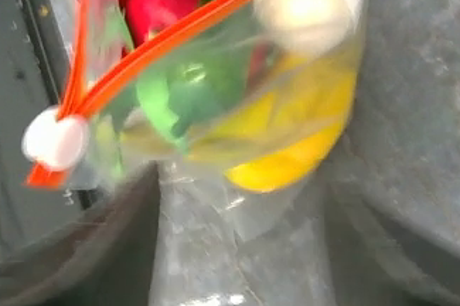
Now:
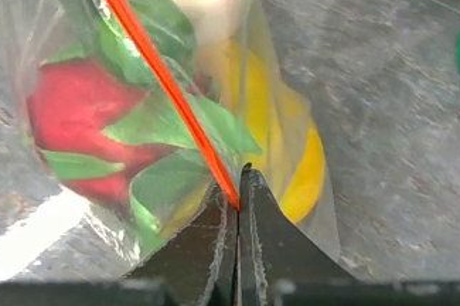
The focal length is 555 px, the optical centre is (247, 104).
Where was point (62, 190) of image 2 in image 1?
hidden
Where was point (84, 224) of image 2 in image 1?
hidden
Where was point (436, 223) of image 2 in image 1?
out of view
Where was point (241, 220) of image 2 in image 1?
on the gripper
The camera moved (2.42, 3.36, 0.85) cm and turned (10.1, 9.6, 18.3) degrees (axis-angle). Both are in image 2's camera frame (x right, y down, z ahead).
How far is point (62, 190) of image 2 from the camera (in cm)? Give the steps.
Match in image 1: hidden, so can't triangulate
Estimated depth ~ 36.5 cm
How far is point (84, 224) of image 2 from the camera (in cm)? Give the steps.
Match in image 1: hidden, so can't triangulate
Estimated depth ~ 35.9 cm
